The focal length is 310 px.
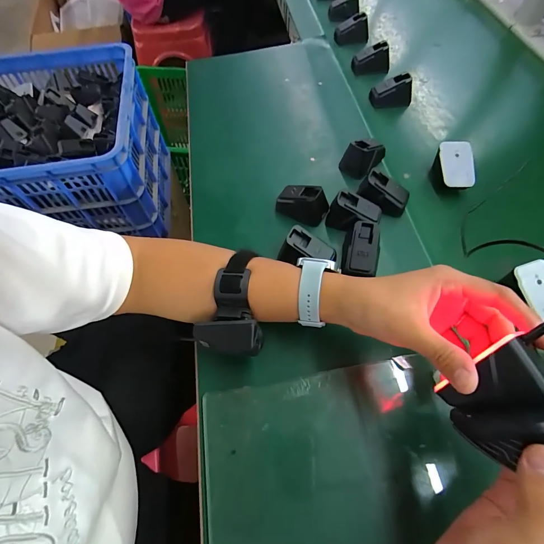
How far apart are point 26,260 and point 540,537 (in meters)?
0.364

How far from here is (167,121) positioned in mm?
1421

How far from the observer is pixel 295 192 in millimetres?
424

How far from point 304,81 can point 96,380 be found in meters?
0.628

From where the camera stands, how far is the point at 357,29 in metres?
0.648

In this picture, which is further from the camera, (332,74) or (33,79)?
(33,79)

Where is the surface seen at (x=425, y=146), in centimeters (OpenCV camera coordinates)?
(23.6, -19.3, 48.4)

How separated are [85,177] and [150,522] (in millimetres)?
582

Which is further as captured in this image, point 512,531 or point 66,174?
point 66,174

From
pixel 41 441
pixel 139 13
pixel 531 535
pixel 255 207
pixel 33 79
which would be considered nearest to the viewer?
pixel 531 535

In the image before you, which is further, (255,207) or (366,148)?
(255,207)

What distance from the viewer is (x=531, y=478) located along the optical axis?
0.173 m

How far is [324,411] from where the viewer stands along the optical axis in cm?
31.5

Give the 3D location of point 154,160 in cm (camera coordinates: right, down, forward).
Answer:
(-32.1, -30.3, 85.4)

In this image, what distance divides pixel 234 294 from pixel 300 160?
0.291 meters

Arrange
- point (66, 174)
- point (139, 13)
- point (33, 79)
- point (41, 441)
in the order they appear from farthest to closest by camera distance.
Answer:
point (139, 13) → point (33, 79) → point (66, 174) → point (41, 441)

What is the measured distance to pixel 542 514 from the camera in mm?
167

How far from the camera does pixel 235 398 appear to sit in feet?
1.066

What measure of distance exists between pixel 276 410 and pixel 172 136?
144.8cm

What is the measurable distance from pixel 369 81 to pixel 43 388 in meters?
0.711

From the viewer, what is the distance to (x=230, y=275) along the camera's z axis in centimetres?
31.3

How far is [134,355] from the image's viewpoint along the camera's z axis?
485 millimetres

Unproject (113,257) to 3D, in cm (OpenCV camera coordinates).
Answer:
(-15.5, -1.4, 30.7)
